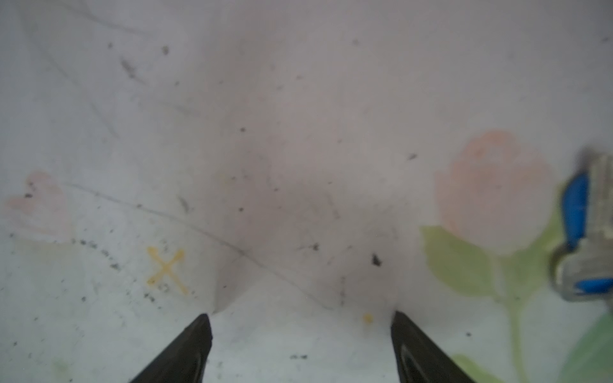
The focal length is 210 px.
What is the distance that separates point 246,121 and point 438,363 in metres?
0.099

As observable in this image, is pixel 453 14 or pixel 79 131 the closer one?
pixel 453 14

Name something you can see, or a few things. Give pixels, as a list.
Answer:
- blurred stray blue key (577, 212)

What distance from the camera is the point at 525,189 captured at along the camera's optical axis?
8.0 cm

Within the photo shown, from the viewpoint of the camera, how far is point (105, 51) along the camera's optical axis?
0.281 ft

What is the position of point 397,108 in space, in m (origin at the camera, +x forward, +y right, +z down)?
(0.079, 0.036, -0.032)

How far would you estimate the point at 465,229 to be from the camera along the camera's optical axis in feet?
0.280

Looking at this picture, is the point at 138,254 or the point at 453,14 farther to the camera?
the point at 138,254

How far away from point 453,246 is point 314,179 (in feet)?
0.204

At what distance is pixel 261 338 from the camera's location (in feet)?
0.343

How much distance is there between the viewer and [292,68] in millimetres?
80

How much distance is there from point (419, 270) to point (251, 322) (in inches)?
3.14

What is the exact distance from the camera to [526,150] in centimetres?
7.8

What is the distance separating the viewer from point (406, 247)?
0.292ft

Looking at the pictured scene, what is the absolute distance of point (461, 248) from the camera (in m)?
0.087

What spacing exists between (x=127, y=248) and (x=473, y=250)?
6.02 inches

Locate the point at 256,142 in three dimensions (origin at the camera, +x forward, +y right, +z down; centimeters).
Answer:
(8.7, -1.8, -2.2)

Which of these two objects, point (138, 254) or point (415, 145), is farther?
point (138, 254)
